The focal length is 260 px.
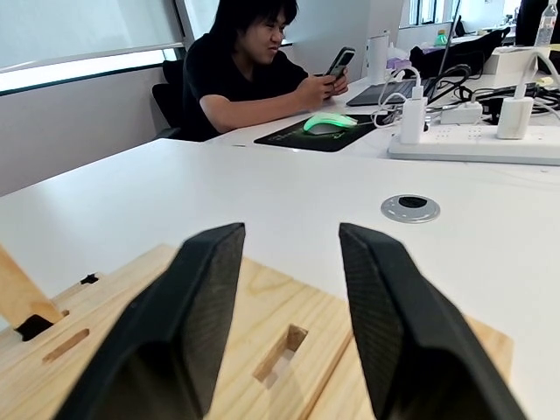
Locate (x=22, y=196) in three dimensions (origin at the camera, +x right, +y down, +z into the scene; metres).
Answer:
(-0.524, -0.051, 0.526)

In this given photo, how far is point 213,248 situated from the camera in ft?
0.241

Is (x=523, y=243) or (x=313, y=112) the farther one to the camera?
(x=313, y=112)

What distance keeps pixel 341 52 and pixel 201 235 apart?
91.7 centimetres

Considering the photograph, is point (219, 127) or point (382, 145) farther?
point (219, 127)

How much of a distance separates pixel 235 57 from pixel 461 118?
2.582 feet

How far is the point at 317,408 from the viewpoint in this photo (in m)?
0.122

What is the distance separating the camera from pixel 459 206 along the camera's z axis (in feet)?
0.920

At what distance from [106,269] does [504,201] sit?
42.3 cm

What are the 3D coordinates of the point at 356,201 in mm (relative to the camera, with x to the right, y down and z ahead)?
(87, -25, 323)

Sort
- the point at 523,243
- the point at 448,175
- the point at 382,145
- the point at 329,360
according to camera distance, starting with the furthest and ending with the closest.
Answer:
the point at 382,145
the point at 448,175
the point at 523,243
the point at 329,360

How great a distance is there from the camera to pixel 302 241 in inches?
10.67

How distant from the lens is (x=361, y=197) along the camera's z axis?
33.0 centimetres

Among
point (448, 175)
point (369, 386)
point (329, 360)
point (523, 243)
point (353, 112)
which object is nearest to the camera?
point (369, 386)

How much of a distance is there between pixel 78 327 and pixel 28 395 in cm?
4.8

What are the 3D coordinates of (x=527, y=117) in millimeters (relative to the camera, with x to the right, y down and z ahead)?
(305, -132, 332)

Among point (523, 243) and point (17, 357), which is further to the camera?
point (523, 243)

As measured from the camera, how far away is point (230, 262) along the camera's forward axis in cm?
8.4

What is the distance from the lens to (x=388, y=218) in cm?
28.2

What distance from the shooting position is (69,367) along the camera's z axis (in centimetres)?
16.2

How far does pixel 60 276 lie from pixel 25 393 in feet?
0.541

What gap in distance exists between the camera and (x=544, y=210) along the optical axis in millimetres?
252

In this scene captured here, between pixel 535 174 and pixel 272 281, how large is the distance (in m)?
0.346
